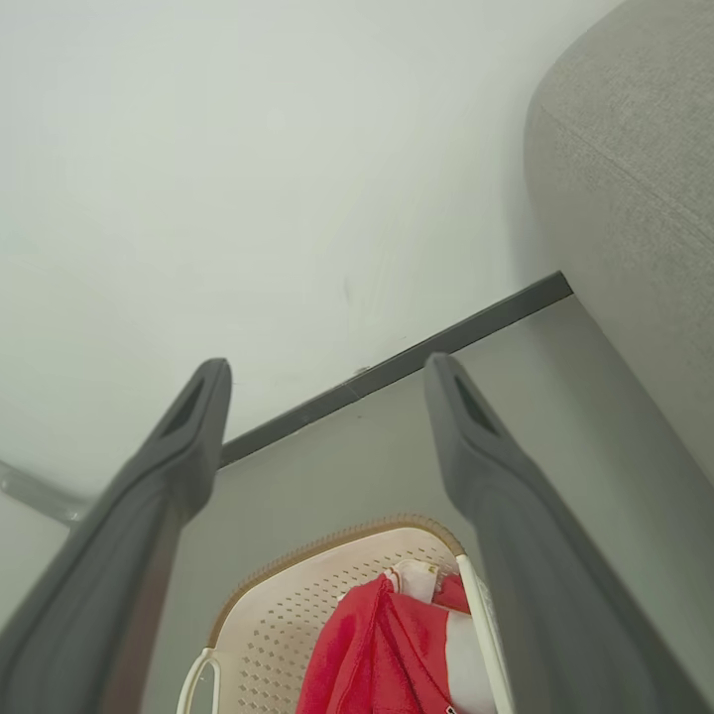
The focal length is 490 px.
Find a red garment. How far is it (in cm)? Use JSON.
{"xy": [378, 660], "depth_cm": 41.5}
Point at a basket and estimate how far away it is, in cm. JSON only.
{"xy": [277, 611], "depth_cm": 53.3}
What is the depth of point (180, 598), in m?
0.778
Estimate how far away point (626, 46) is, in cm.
32.2
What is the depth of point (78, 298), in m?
0.678
